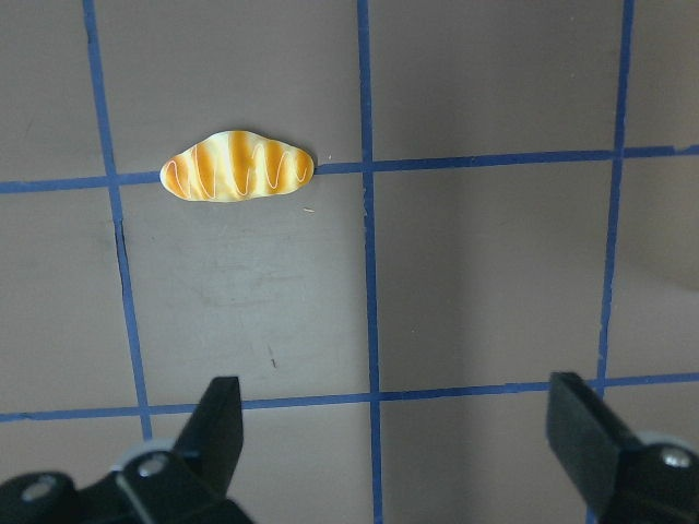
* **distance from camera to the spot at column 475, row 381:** 21.1 inches.
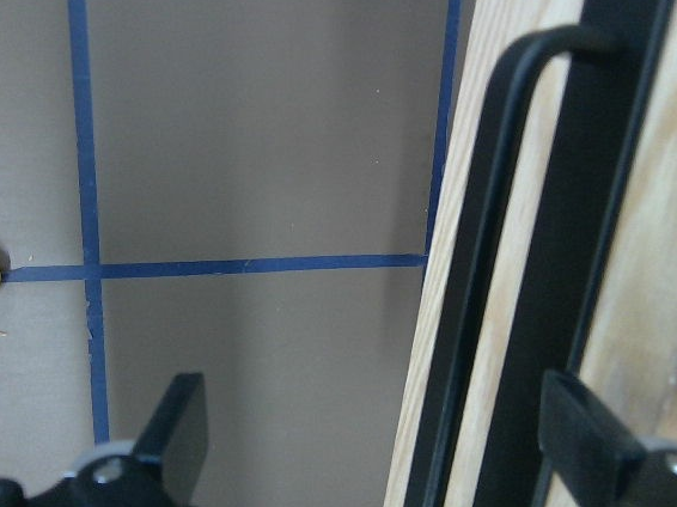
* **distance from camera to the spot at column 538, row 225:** 6.3 inches.
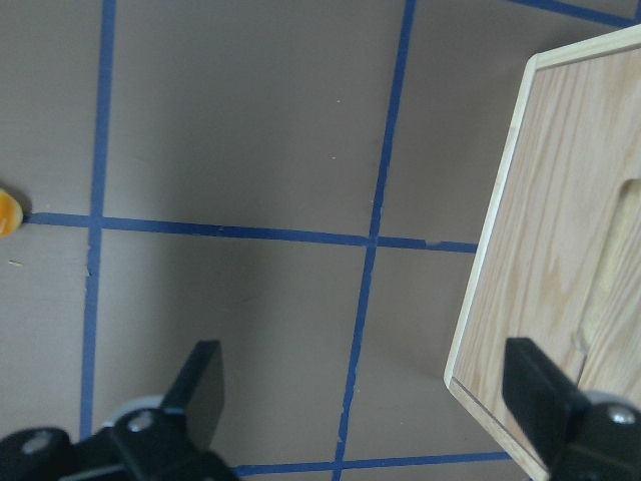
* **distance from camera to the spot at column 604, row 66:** 13.5 inches.
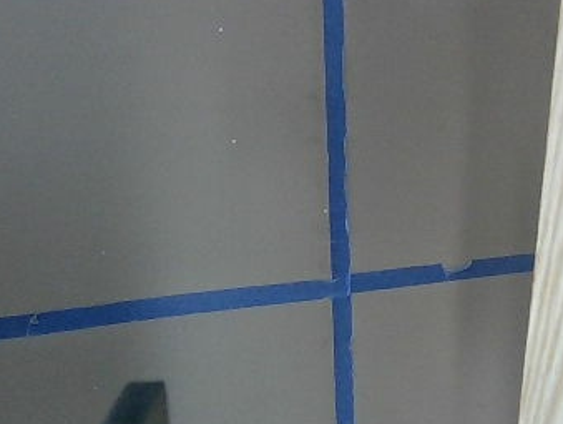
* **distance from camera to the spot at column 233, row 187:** 13.9 inches.
